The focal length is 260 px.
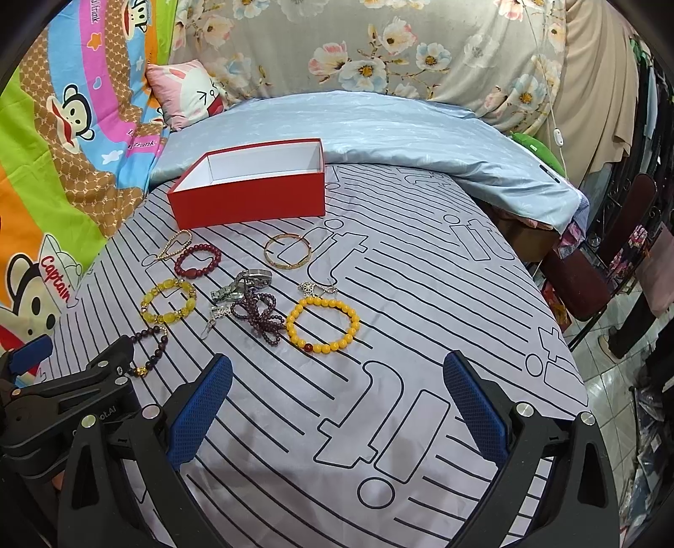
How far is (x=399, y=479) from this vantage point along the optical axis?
14.1cm

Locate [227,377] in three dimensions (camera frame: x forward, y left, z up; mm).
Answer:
(103, 49, -41)

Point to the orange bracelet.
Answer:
(322,323)

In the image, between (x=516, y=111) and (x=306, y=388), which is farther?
(x=516, y=111)

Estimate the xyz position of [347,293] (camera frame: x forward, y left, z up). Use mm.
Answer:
(263, -9, -9)

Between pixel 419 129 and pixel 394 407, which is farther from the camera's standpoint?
pixel 419 129

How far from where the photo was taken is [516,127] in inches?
34.72

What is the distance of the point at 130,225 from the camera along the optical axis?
359 millimetres

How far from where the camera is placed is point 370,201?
385 millimetres

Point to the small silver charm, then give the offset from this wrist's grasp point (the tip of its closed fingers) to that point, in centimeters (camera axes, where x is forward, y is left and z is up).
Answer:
(318, 289), offset (13.7, 2.1, 3.1)

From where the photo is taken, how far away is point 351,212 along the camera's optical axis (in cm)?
36.2

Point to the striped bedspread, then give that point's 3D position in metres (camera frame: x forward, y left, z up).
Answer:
(421, 295), at (0.258, -0.085, -0.012)

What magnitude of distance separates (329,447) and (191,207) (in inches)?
13.38

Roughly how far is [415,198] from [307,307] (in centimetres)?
26.8

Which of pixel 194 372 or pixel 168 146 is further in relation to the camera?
pixel 168 146

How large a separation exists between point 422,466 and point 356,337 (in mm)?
125

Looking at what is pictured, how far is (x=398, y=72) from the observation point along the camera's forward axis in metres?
0.891

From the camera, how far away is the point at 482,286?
267 mm

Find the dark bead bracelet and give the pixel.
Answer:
[156,353]

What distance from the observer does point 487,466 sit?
0.139 meters

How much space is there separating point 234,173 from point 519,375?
21.83 inches
